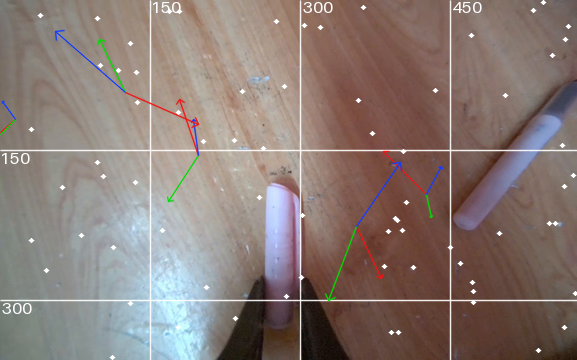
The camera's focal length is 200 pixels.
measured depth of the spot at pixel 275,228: 98 mm
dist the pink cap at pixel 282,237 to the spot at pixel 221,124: 63 mm
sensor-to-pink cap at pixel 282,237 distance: 97 mm
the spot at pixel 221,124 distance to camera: 108 mm
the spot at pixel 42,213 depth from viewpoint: 95 mm
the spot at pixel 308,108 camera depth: 113 mm
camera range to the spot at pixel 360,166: 111 mm
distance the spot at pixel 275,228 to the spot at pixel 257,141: 44 mm
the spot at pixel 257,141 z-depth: 108 mm
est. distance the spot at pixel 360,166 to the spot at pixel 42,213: 159 mm
